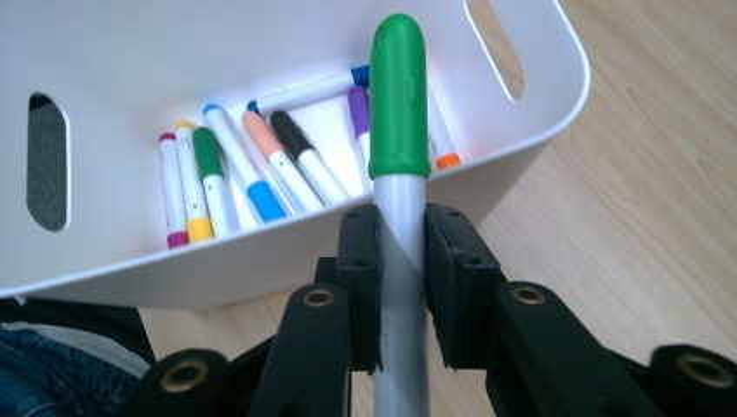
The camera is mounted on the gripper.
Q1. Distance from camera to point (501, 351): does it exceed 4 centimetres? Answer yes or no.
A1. yes

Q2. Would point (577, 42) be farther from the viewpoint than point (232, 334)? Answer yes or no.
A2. no

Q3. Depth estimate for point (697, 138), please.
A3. 28.8 centimetres

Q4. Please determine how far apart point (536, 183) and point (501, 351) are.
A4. 24.2 centimetres

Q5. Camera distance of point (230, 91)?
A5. 30.3 centimetres

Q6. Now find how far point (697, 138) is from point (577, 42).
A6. 22.3 centimetres

